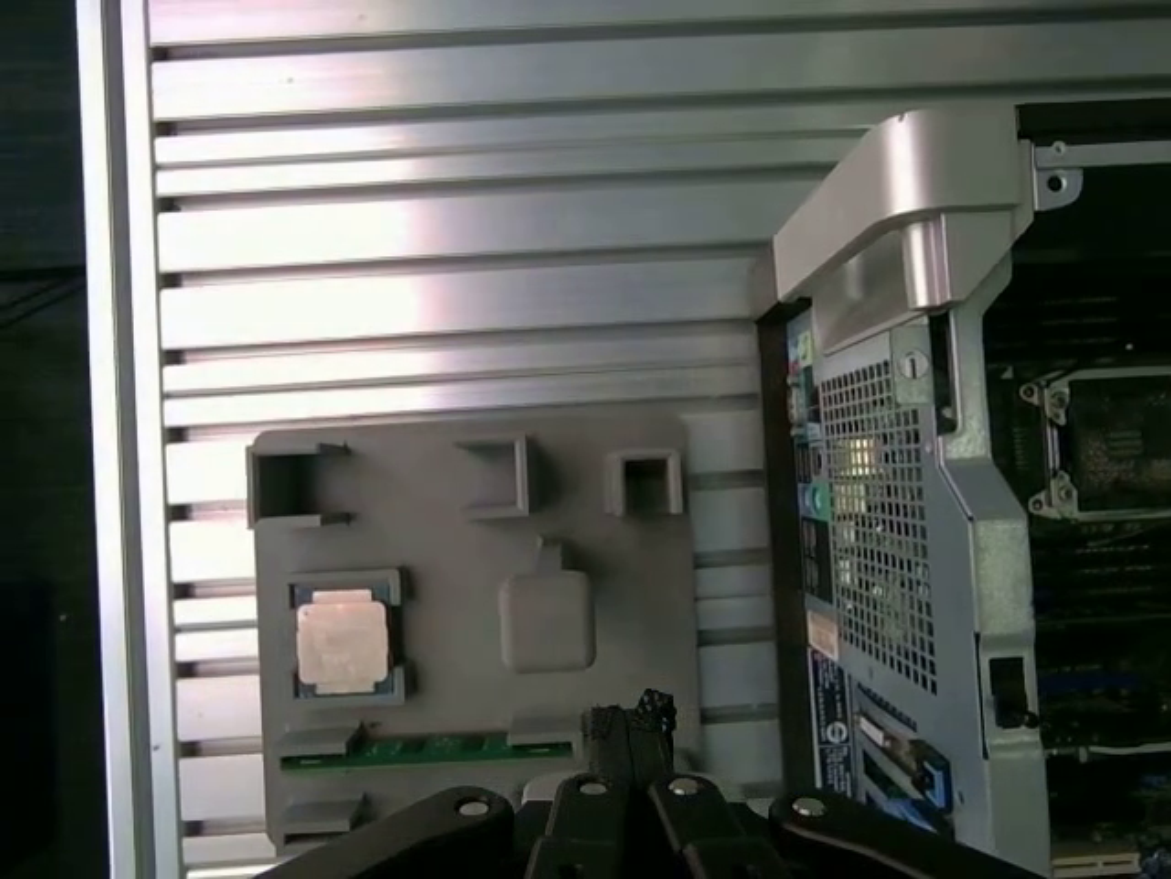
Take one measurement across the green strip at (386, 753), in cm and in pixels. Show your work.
Actual span ≈ 13.0 cm
Opposite edges: (284, 759), (561, 743)
Span in pixels = √((561 - 284)² + (759 - 743)²) = 277 px
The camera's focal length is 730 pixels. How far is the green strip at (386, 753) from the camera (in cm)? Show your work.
Distance = focal length · actual span / span in pixels = 730 · 13.0 / 277 = 34.3 cm
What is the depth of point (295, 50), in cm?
37.5
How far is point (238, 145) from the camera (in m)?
0.374
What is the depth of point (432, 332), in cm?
37.2
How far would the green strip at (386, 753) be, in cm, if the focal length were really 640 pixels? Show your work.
Distance = focal length · actual span / span in pixels = 640 · 13.0 / 277 = 30.0 cm
